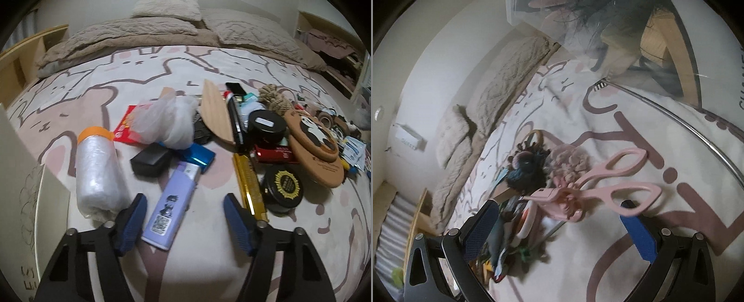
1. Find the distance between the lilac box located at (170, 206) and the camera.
0.106 metres
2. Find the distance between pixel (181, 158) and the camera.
0.142 metres
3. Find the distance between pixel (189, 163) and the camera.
0.137 metres
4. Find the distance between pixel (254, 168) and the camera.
0.138 metres
